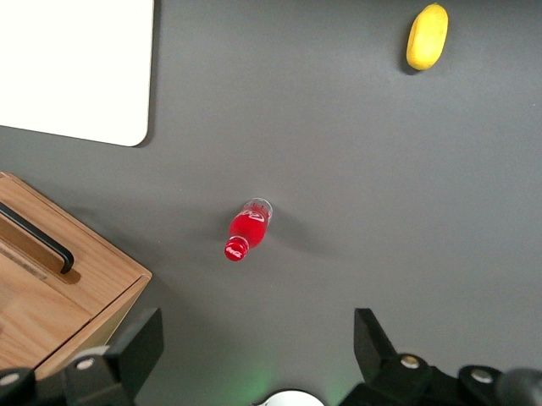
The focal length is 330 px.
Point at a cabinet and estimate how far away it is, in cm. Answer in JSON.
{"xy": [59, 296], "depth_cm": 47.3}
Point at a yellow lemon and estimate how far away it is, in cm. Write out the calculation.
Position in the image: (426, 35)
Endpoints: (410, 32), (444, 42)
Size in pixels = √((444 - 410)² + (42 - 32)²) = 35 px
Physical size ≈ 5.1 cm
Distance from the camera = focal length × physical size / size in pixels = 330 × 5.1 / 35 = 48.1 cm
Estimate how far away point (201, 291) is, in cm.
65.2
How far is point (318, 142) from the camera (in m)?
0.563
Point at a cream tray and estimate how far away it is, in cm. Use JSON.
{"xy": [68, 63], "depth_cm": 55.8}
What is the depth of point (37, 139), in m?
0.598
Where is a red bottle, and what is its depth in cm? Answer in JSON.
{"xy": [246, 228], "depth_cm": 46.4}
